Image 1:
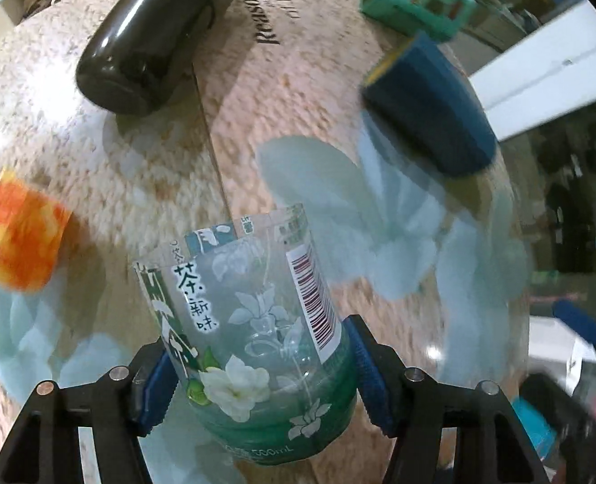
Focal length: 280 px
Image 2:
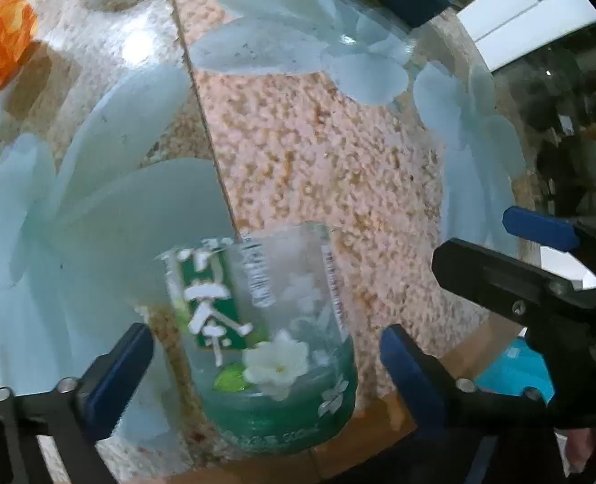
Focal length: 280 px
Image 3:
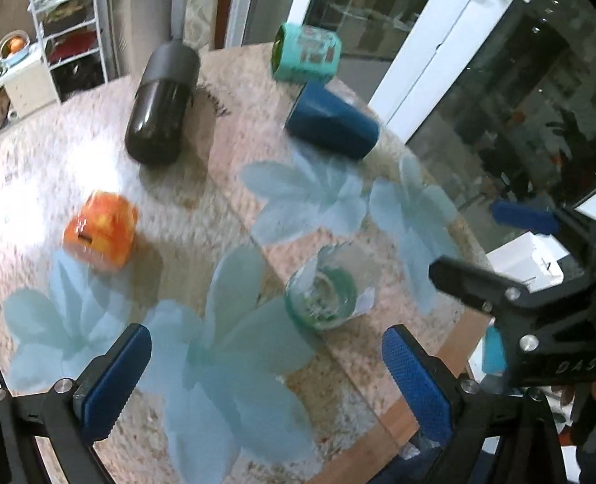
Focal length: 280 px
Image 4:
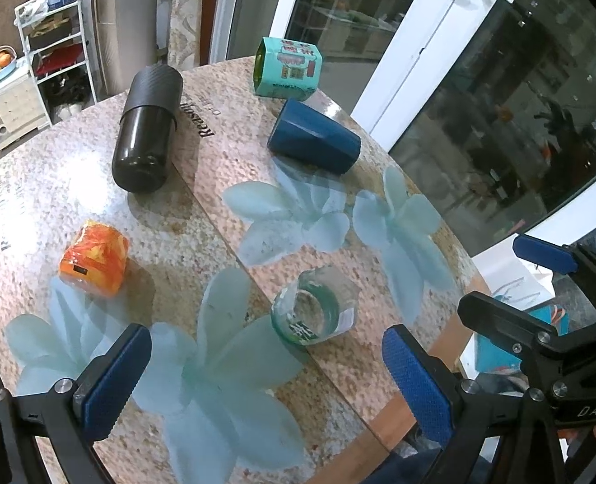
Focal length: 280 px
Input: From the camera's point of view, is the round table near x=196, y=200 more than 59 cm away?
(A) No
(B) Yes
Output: A
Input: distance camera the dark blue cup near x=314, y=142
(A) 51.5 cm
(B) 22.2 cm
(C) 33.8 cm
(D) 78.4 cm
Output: C
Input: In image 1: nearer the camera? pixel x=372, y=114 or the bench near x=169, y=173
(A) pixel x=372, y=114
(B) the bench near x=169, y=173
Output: B
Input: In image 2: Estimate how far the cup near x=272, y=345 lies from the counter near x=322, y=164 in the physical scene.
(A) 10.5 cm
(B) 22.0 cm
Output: A
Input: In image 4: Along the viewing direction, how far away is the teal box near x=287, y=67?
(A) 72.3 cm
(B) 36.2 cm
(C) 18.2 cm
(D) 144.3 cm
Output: B
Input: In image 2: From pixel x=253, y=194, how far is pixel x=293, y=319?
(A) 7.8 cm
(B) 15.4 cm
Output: A
